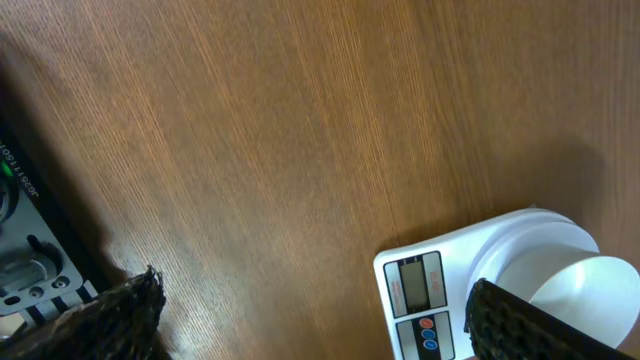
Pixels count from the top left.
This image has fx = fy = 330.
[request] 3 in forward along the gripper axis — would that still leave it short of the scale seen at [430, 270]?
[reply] yes
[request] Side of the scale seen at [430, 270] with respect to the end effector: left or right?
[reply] right
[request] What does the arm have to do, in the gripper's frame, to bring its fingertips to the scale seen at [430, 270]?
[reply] right: 4.2 in, down: 5.6 in, forward: 6.8 in
